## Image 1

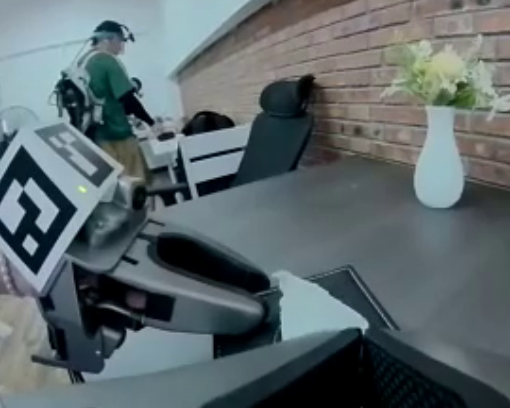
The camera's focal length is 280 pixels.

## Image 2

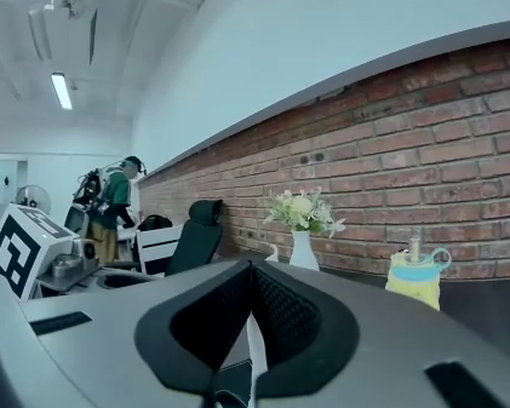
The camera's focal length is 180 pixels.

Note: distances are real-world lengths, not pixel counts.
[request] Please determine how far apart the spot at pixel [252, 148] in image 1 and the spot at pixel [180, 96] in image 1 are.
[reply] 319cm.
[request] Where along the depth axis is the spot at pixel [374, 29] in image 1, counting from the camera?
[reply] 72cm.
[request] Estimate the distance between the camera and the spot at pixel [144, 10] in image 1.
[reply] 355cm.
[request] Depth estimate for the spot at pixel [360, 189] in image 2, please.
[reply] 59cm.
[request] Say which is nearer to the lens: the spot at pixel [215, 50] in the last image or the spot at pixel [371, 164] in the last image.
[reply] The spot at pixel [371, 164] in the last image.
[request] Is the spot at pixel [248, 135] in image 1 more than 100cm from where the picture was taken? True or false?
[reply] True.
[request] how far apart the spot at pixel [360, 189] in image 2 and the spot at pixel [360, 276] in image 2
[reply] 31cm.
